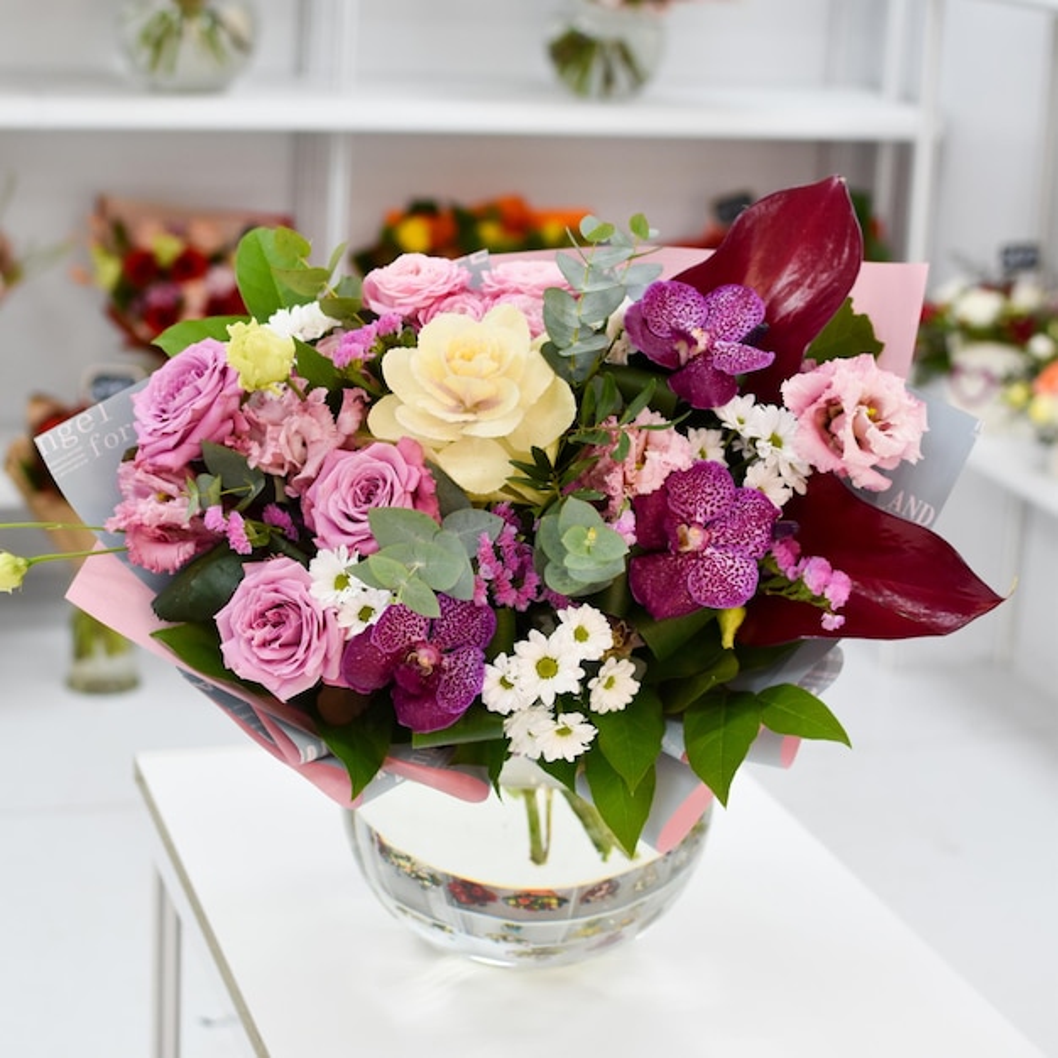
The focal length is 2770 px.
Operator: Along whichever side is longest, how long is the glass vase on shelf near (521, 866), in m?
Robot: 0.166 metres.
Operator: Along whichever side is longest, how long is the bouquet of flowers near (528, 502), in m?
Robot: 0.424 metres.
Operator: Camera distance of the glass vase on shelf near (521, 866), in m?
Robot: 1.357 metres.
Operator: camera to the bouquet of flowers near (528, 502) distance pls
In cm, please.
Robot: 127.6 centimetres.
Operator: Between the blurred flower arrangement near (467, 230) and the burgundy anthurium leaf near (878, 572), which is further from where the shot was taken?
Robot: The blurred flower arrangement.
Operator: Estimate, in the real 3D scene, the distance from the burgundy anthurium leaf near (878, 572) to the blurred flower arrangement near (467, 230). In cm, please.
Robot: 182.0 centimetres.
